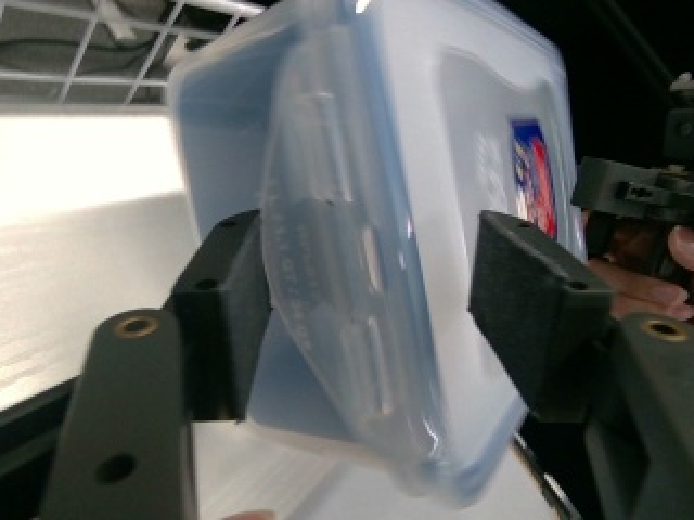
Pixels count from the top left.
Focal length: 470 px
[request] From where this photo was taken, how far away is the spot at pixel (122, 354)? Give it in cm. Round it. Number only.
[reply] 6
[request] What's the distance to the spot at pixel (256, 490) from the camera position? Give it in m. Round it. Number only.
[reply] 0.35
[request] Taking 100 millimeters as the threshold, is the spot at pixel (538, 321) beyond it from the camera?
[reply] No.
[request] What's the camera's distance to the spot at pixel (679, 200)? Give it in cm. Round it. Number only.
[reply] 22
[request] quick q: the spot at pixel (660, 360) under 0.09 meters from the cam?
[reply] Yes.
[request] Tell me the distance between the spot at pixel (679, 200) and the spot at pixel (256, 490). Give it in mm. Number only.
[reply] 324
